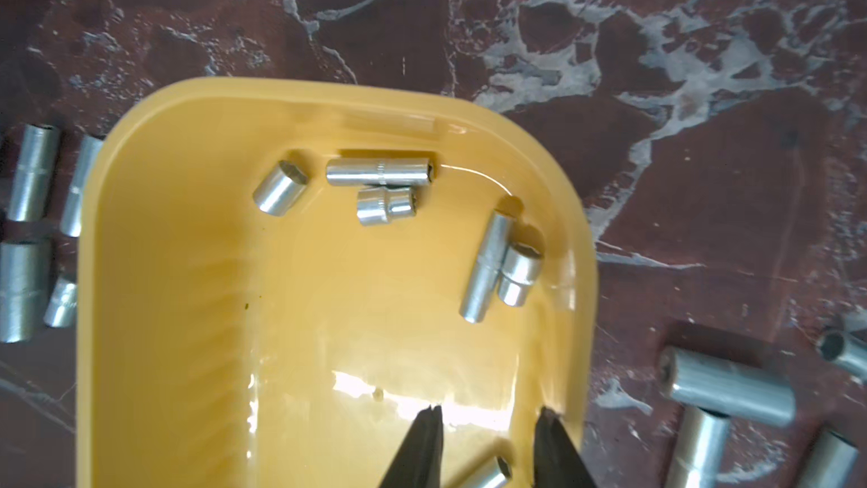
(1) Estimate the sideways and vertical offset of the short steel socket near (x=281, y=188) from the gripper's line of sight.
[A] left by 9 cm; down by 2 cm [B] left by 9 cm; up by 2 cm [C] right by 9 cm; down by 2 cm [D] right by 9 cm; up by 2 cm
Solution: B
(2) Is the slim steel socket near (x=734, y=389) rightward of where the gripper currently is?
[A] No [B] Yes
Solution: B
(3) Along the gripper's pointing direction, would the short steel socket near (x=281, y=188) lie beyond a 20 cm advance?
[A] No [B] Yes
Solution: A
(4) How far does the hand have to reach forward to get level with the slim steel socket near (x=734, y=389)? (in centimeters) A rough figure will do.
Solution: 4 cm
